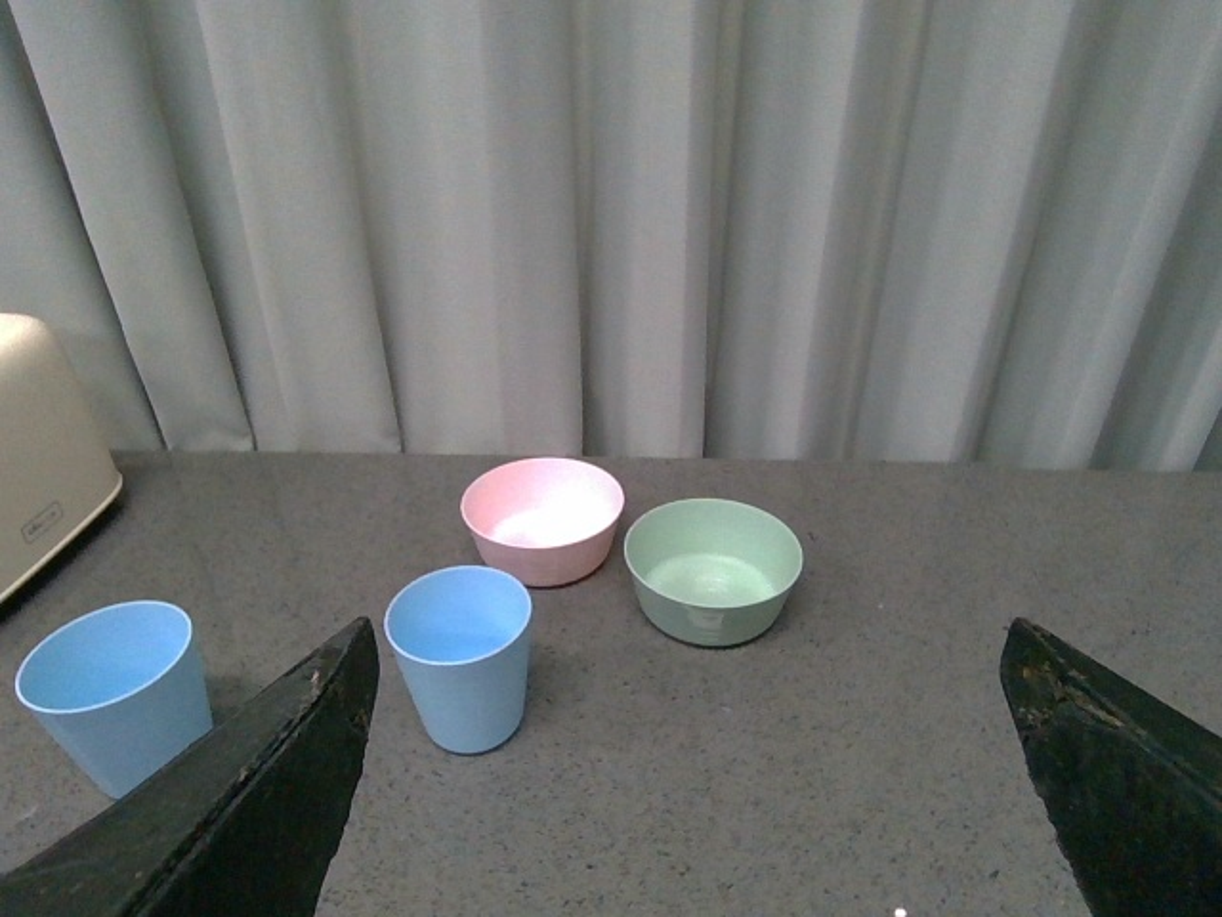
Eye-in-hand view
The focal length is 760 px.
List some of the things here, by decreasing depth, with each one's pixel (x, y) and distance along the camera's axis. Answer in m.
gray curtain: [886, 230]; 0.649 m
pink bowl: [547, 520]; 0.608 m
beige toaster: [58, 470]; 0.562 m
green bowl: [707, 572]; 0.549 m
blue cup: [459, 637]; 0.438 m
blue cup: [121, 688]; 0.405 m

